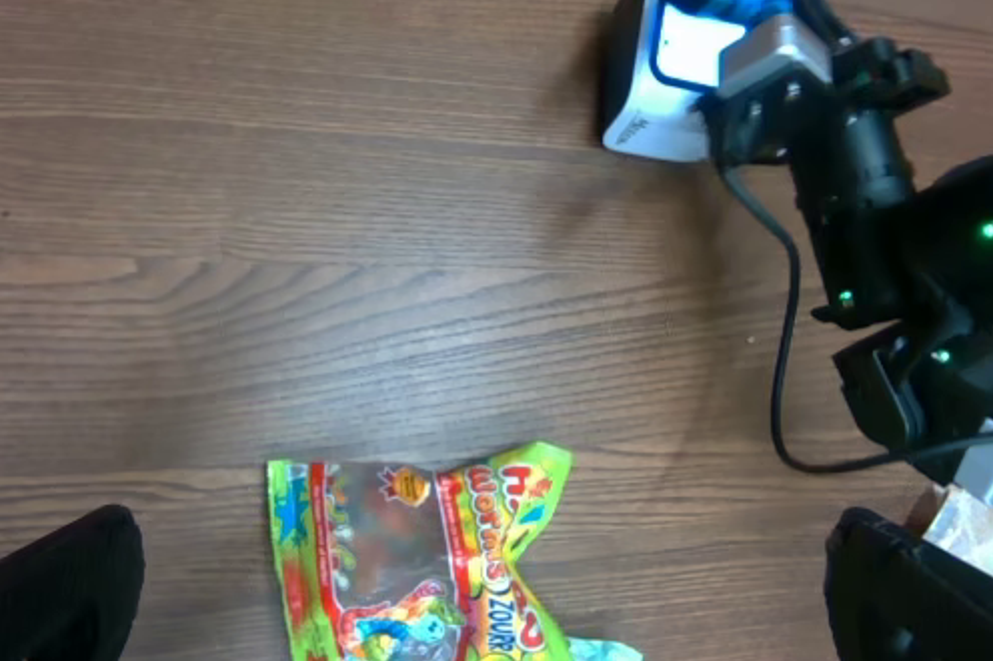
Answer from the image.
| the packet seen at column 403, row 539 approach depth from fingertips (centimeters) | 19.6 |
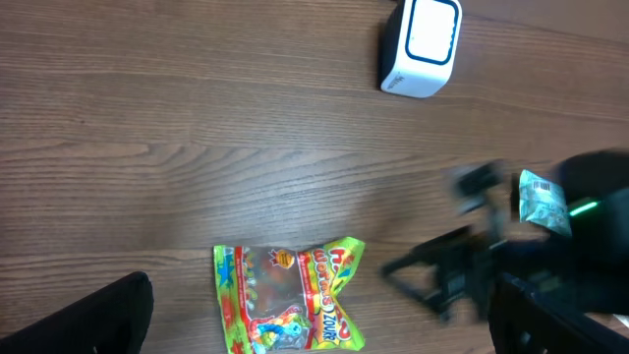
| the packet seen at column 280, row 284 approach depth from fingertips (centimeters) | 19.5 |
